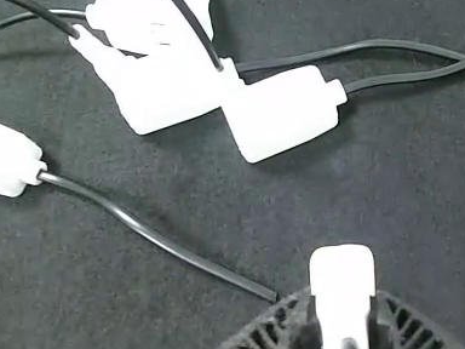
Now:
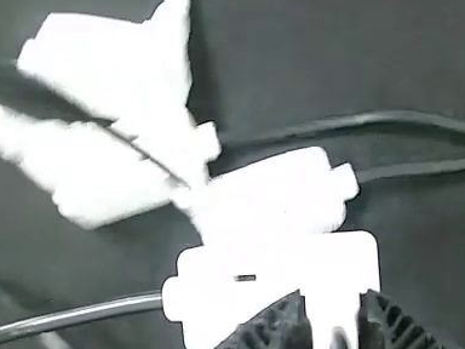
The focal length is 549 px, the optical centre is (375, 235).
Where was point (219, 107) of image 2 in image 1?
[237, 45]
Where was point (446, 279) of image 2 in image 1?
[420, 160]
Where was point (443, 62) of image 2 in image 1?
[411, 4]
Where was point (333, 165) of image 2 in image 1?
[326, 80]
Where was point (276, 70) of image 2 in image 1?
[280, 17]
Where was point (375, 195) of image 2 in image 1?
[362, 103]
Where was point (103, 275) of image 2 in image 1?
[151, 171]
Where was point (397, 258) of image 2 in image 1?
[381, 147]
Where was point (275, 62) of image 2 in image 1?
[279, 11]
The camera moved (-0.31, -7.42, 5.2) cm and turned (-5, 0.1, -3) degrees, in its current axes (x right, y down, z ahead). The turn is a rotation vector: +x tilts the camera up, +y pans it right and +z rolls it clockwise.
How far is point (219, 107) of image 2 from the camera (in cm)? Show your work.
In image 1: (237, 45)
Lens distortion: small
Corrected for the turn = (237, 45) rotated by (5, -0.1, 3) degrees = (243, -18)
Shift in y = -18 - 107 = -125 px
Pixels from centre = -18 - 235 = -253 px
Depth = (focal length * move down - pixels from centre * move ahead) / shift = (549 * (-7.42) - (-253) * 5.2) / (-125) = (-4073.58 - (-1315.6)) / (-125) = -2757.98 / (-125) = 22.1 cm
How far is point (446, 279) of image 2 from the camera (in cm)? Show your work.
In image 1: (420, 160)
Lens distortion: small
Corrected for the turn = (420, 160) rotated by (5, -0.1, 3) degrees = (425, 113)
Shift in y = 113 - 279 = -166 px
Pixels from centre = 113 - 235 = -122 px
Depth = (focal length * move down - pixels from centre * move ahead) / shift = (549 * (-7.42) - (-122) * 5.2) / (-166) = (-4073.58 - (-634.4)) / (-166) = -3439.18 / (-166) = 20.7 cm
